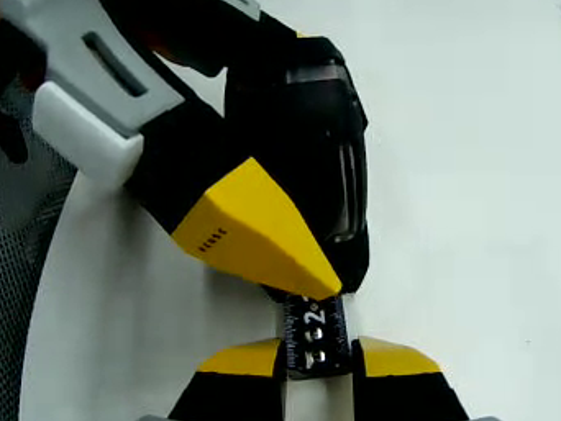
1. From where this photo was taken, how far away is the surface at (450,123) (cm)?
19 centimetres
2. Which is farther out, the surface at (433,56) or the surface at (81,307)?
the surface at (433,56)
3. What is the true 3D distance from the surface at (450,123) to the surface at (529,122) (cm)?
6 centimetres
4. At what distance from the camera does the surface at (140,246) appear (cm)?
17 centimetres
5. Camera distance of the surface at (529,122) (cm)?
19 centimetres
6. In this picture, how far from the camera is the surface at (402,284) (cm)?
14 centimetres
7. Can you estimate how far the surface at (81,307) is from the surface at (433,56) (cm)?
30 centimetres
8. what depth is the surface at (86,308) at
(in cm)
15 centimetres
